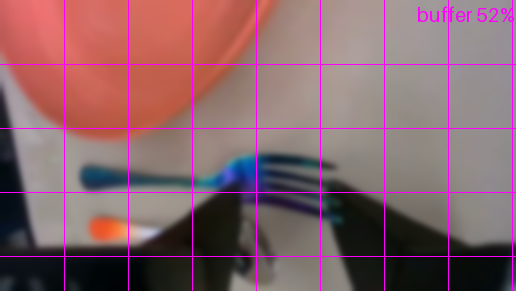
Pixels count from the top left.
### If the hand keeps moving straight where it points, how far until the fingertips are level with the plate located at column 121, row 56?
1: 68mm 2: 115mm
1

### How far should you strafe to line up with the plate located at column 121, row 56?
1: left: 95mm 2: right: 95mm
1

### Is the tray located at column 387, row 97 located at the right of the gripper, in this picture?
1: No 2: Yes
2

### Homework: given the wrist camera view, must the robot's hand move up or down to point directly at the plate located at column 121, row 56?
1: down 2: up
2

